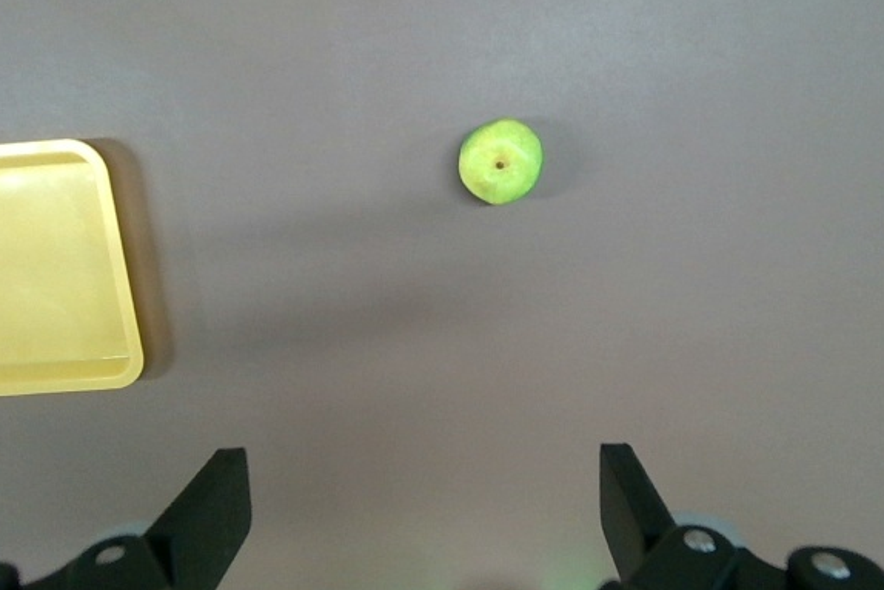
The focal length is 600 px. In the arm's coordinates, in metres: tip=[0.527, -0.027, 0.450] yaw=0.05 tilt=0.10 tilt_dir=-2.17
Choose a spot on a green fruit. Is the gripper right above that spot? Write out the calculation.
Green fruit: at (499, 167)
Going straight down, the gripper lands at: (474, 213)
Offset right in the picture ~ 0.025 m
Offset up in the picture ~ 0.051 m
Picture right, in the arm's axes = (cos(yaw), sin(yaw)) = (cos(0.05), sin(0.05)) = (0.999, 0.050)
Picture up, in the arm's axes = (-sin(yaw), cos(yaw)) = (-0.050, 0.999)
Move = offset right * picture right + offset up * picture up = 0.025 * (0.999, 0.050) + 0.051 * (-0.050, 0.999) = (0.022, 0.052) m
Target = tip + move = (0.527, -0.027) + (0.022, 0.052) = (0.549, 0.025) m
Distance to move = sqrt(0.022**2 + 0.052**2) = 0.056 m
Lined up (within 0.02 m)? 0.056 >= 0.02, so no
